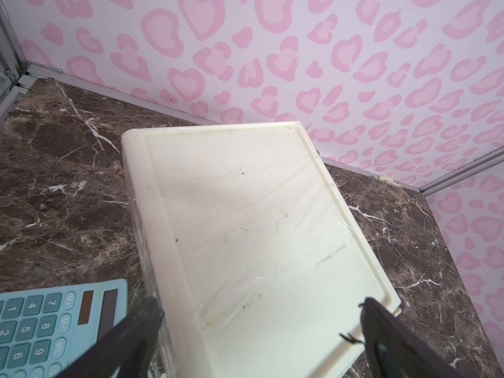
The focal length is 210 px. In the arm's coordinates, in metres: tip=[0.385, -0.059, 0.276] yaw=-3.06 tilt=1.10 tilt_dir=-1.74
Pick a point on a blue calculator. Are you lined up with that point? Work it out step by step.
Blue calculator: pixel (32, 329)
Going straight down, the gripper lands at: (225, 315)
Offset right in the image: about -0.152 m
Offset up in the image: about -0.005 m
Image right, in the arm's axes = (cos(yaw), sin(yaw)) = (cos(-3.06), sin(-3.06)) = (-0.997, -0.082)
Image up, in the arm's axes = (-sin(yaw), cos(yaw)) = (0.082, -0.997)
Move = offset right * image right + offset up * image up = -0.152 * (-0.997, -0.082) + (-0.005) * (0.082, -0.997) = (0.151, 0.017) m
Target = tip + move = (0.385, -0.059) + (0.151, 0.017) = (0.536, -0.042) m
Length of the move = sqrt(0.151^2 + 0.017^2) = 0.152 m
Lined up (within 0.02 m)? 0.152 >= 0.02, so no
